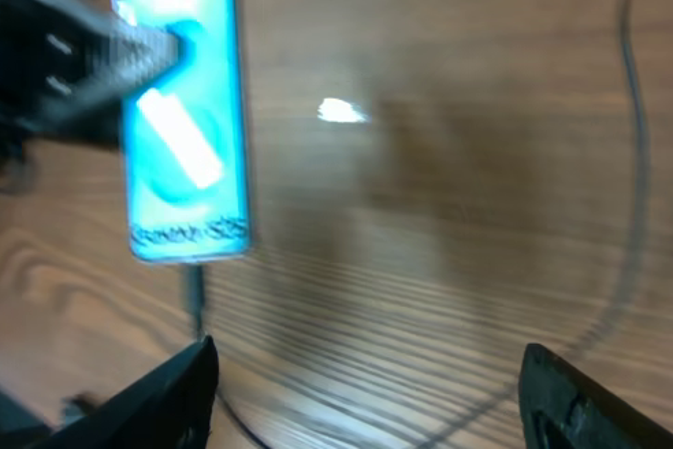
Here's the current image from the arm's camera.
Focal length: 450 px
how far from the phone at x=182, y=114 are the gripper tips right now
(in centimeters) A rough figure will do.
about 17 cm
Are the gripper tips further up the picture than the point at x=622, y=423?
yes
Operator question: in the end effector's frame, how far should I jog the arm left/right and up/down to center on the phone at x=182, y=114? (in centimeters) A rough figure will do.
left: 9 cm / up: 2 cm
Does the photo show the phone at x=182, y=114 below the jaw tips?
no
